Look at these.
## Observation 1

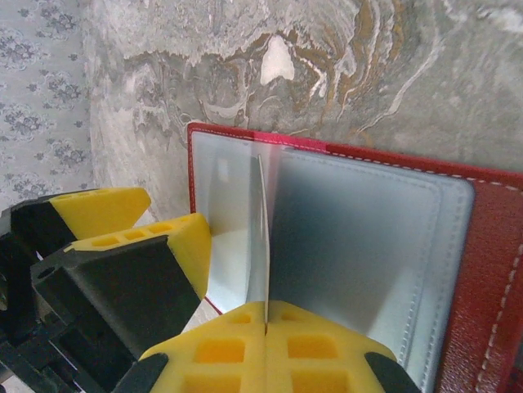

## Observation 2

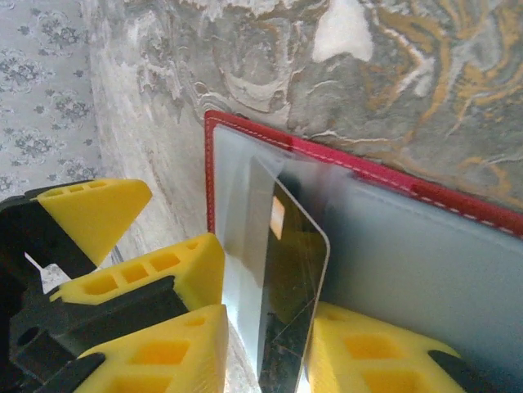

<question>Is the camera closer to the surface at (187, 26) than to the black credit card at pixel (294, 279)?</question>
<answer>No.</answer>
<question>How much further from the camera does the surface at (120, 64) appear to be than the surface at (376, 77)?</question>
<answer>23.1 centimetres.</answer>
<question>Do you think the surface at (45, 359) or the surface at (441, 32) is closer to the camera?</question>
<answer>The surface at (441, 32).</answer>
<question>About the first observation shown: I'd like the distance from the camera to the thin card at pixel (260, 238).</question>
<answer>13.6 centimetres.</answer>
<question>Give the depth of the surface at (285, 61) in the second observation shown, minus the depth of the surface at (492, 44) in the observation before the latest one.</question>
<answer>3.8 centimetres.</answer>
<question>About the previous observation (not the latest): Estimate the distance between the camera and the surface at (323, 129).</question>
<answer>10.8 centimetres.</answer>
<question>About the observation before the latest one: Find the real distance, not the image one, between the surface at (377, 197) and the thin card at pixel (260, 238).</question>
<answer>6.0 centimetres.</answer>
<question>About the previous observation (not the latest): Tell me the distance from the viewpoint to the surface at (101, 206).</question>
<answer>22.4 centimetres.</answer>
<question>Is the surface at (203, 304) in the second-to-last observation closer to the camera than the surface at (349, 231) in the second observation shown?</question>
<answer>No.</answer>
